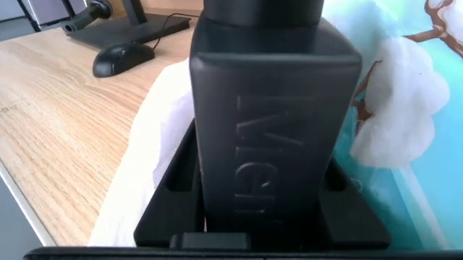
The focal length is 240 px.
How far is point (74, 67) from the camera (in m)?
0.37
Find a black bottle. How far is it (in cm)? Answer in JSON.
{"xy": [275, 63], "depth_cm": 4.7}
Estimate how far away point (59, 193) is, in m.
0.16
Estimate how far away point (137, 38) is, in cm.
43.0
